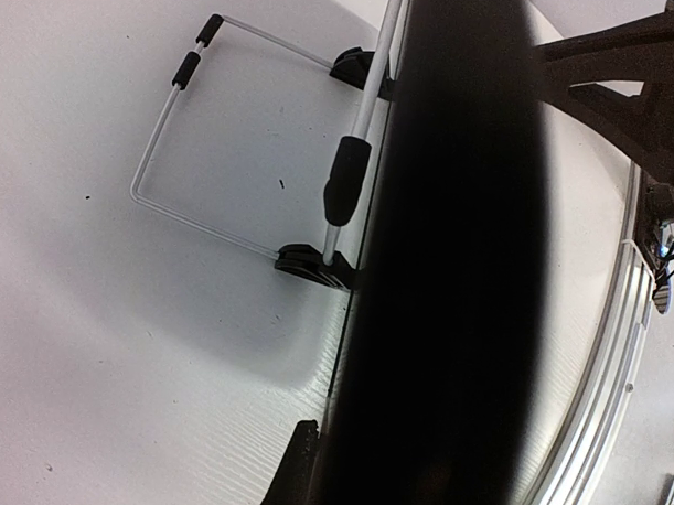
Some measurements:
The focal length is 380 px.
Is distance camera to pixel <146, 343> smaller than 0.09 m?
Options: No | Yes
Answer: No
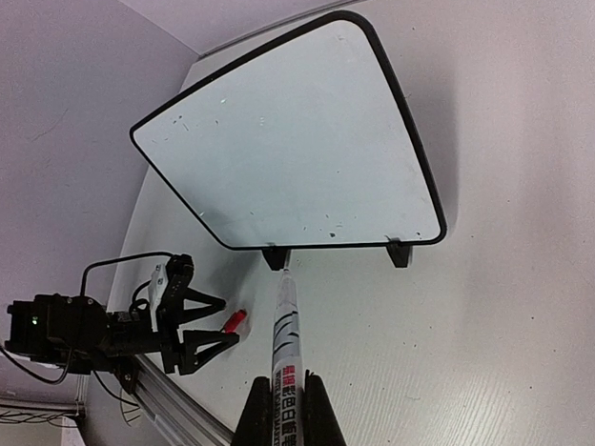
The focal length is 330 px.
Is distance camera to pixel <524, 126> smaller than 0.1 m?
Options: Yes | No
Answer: No
